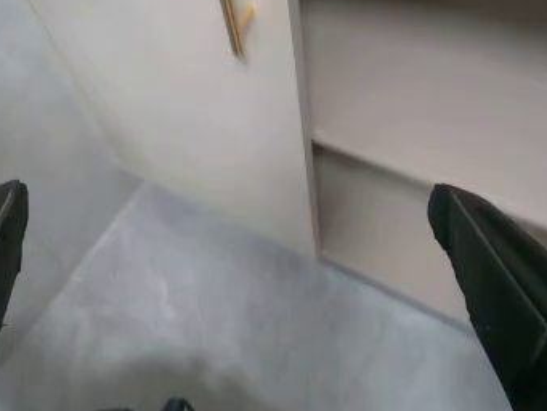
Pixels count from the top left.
Range to the surface at (108, 384)? Measure in metres. No need to be exact. Answer: About 0.85 metres.
Range to the surface at (461, 386)? Measure in metres. No need to be exact. Answer: About 0.80 metres.
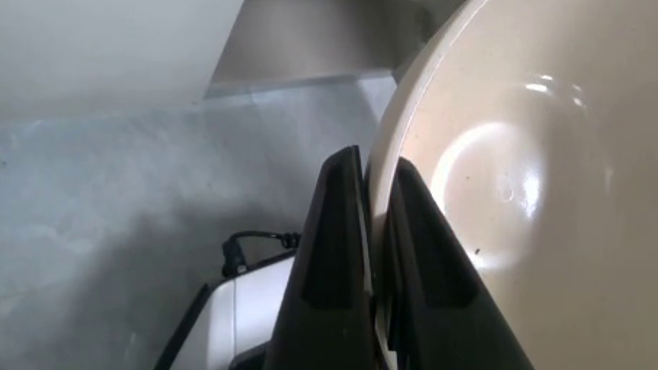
Range to the surface at (96, 202)? Measure in metres. No need to be exact. Answer: About 0.74 metres.
Range to the surface at (229, 192)? Measure in metres. No need to be exact. Answer: About 0.84 metres.
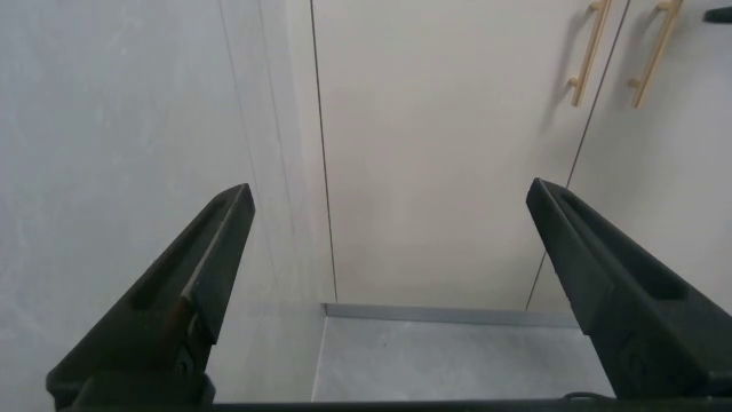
Range to the surface at (221, 93)? Measure in metres. No need to be exact. Answer: About 0.35 metres.
Range to the surface at (20, 177)? Measure in metres. No need to be exact. Answer: About 0.17 metres.
